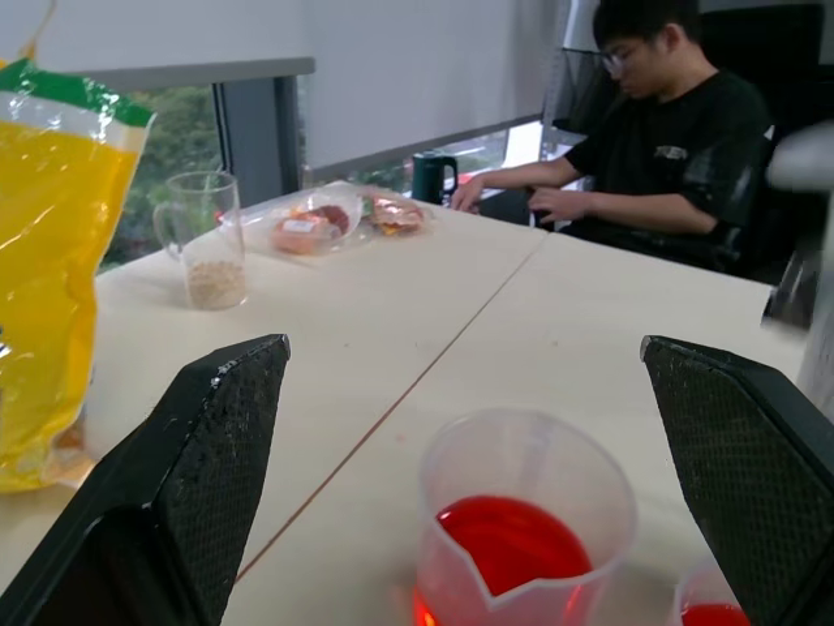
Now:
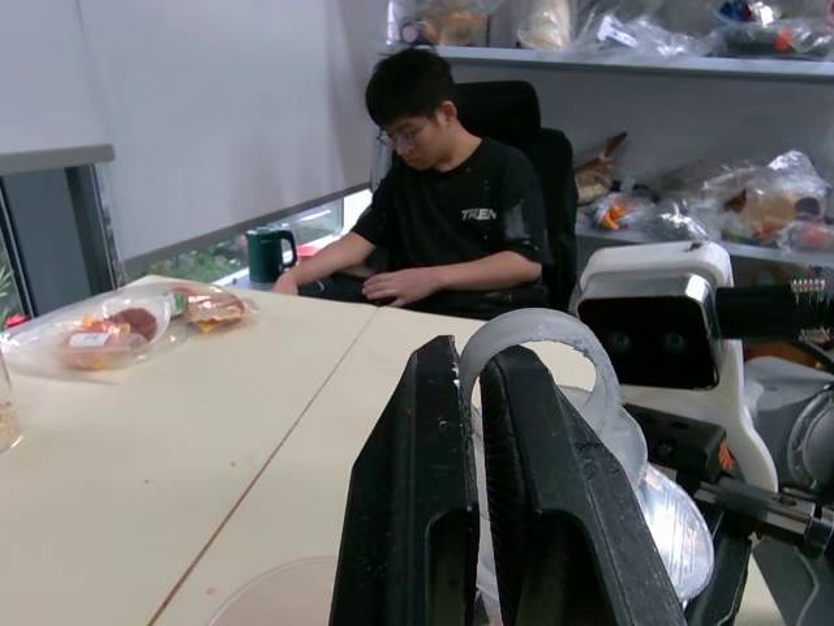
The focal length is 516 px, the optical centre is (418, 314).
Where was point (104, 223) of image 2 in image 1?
[299, 132]
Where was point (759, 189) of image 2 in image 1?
out of view
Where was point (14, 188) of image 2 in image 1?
[232, 94]
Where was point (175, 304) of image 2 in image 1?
[363, 207]
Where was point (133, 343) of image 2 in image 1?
[333, 234]
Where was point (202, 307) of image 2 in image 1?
[388, 210]
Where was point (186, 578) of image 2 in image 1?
[380, 424]
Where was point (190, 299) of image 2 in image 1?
[378, 202]
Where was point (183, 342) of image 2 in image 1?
[369, 241]
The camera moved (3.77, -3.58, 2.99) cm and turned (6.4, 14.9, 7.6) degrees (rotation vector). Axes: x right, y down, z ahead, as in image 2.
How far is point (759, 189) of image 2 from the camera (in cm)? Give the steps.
Same point in image 1: out of view, so can't triangulate
Depth by eye ≈ 147.8 cm
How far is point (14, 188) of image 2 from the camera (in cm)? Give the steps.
Same point in image 1: (232, 94)
Lens distortion: too large to triangulate
Depth by eye ≈ 85.8 cm
